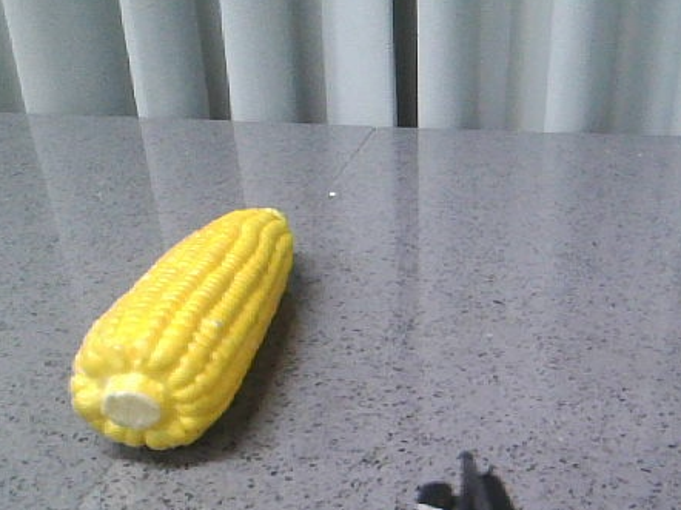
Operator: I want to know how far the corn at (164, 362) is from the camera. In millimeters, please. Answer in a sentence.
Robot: From where the picture was taken, the corn at (164, 362) is about 234 millimeters away.
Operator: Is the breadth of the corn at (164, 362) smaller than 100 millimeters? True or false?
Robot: true
